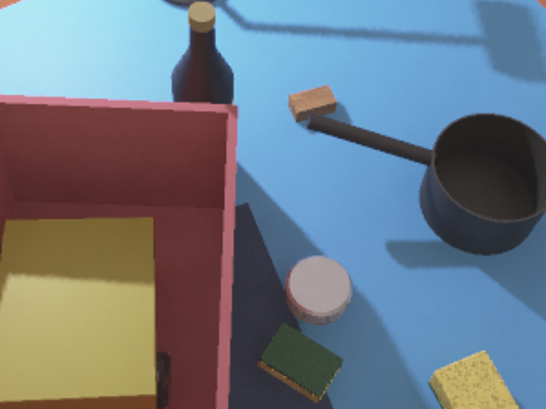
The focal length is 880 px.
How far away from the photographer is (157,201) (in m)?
1.17

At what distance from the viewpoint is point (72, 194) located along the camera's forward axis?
1.15m

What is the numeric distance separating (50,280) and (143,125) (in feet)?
0.67

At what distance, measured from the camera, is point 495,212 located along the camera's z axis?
1.20 meters

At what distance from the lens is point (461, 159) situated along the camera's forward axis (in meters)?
1.25

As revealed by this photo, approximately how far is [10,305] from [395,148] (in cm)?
50.9

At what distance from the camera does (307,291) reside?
42.95 inches

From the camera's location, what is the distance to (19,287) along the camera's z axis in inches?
38.46

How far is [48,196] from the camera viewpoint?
3.794 feet

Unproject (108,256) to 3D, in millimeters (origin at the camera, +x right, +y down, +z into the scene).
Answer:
(-189, 60, 1014)

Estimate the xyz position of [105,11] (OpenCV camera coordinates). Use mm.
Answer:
(-258, -296, 1350)

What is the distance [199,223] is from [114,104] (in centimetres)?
23.9

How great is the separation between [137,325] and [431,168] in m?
0.43

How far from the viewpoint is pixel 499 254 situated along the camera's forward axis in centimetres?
117.4
